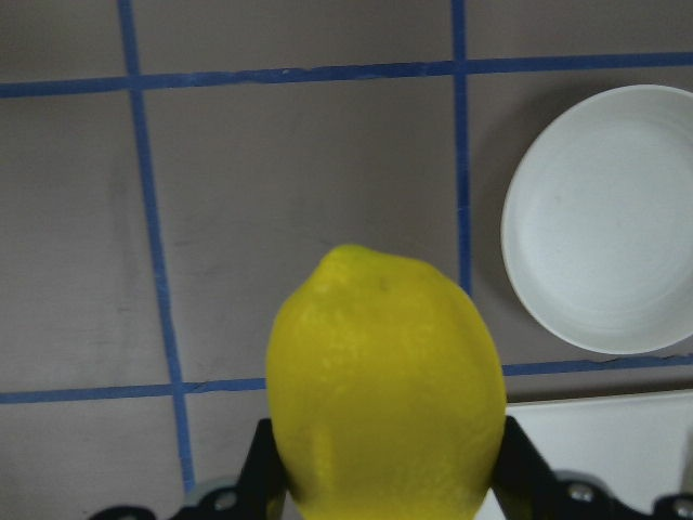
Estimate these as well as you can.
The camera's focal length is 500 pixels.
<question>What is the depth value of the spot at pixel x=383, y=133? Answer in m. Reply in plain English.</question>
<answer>From the lens, the spot at pixel x=383, y=133 is about 0.375 metres away.</answer>
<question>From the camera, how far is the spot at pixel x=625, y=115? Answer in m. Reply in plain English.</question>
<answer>The camera is separated from the spot at pixel x=625, y=115 by 0.368 metres.</answer>
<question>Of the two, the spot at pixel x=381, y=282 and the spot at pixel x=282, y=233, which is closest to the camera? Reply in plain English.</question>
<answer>Comparing the spot at pixel x=381, y=282 and the spot at pixel x=282, y=233, the smaller distance from the camera belongs to the spot at pixel x=381, y=282.</answer>
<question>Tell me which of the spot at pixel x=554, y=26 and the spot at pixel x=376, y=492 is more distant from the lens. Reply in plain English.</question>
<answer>Of the two, the spot at pixel x=554, y=26 and the spot at pixel x=376, y=492, the farther is the spot at pixel x=554, y=26.</answer>
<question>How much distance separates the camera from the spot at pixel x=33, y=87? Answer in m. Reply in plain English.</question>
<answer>The spot at pixel x=33, y=87 sits 0.361 metres from the camera.</answer>
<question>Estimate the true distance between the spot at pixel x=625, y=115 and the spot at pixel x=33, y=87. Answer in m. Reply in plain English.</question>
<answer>The distance of the spot at pixel x=625, y=115 from the spot at pixel x=33, y=87 is about 0.433 metres.</answer>
